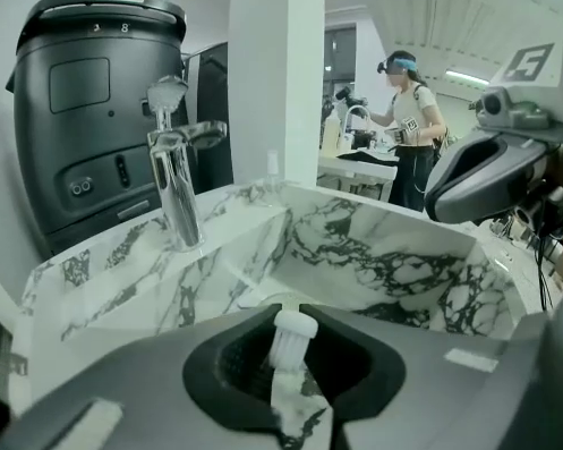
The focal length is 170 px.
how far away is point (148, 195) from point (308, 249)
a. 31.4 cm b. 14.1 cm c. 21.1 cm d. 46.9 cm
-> d
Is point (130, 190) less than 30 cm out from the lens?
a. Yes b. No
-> b
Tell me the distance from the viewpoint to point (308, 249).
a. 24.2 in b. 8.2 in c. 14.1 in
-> c
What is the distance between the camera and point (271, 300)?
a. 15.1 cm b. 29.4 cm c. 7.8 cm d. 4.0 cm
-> b
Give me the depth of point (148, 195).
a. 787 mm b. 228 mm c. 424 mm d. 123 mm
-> c
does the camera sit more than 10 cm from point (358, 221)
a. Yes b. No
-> a
